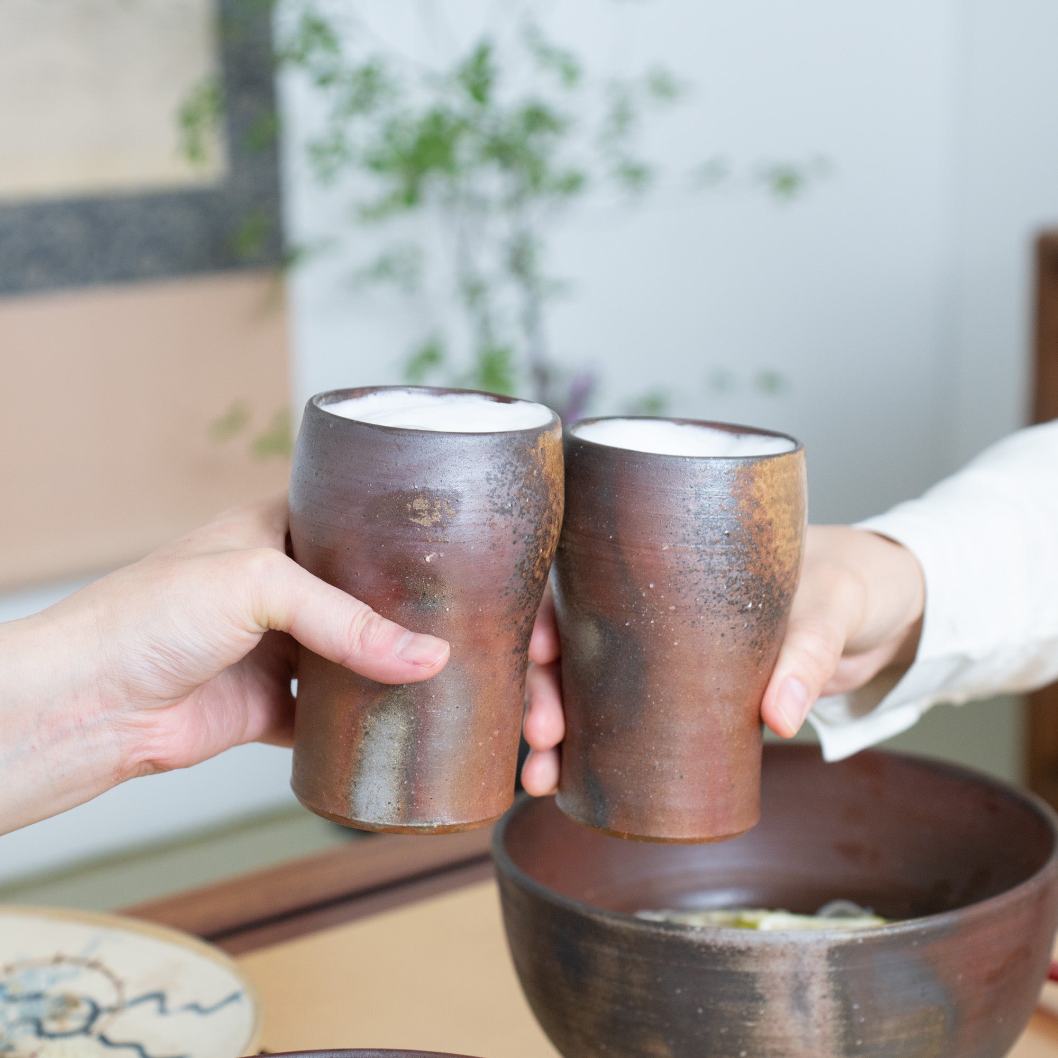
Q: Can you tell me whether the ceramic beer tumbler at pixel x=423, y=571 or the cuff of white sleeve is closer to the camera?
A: The ceramic beer tumbler.
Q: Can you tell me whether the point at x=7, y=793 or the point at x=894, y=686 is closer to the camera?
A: The point at x=7, y=793.
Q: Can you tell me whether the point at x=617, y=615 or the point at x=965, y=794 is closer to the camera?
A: The point at x=617, y=615.
